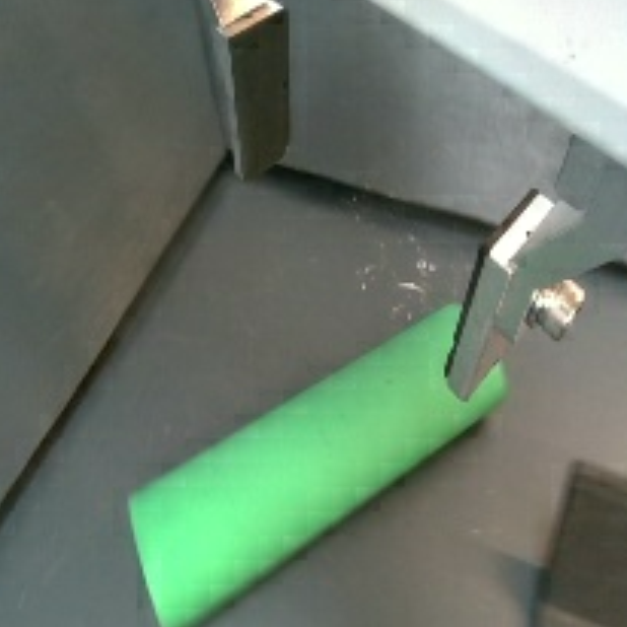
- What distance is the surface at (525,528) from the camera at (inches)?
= 7.4
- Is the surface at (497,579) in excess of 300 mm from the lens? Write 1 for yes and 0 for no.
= 0
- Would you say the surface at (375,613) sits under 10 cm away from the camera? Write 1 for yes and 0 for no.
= 0
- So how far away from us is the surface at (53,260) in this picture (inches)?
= 8.8
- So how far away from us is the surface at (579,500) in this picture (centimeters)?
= 16.0
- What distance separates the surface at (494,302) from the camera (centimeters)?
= 11.8
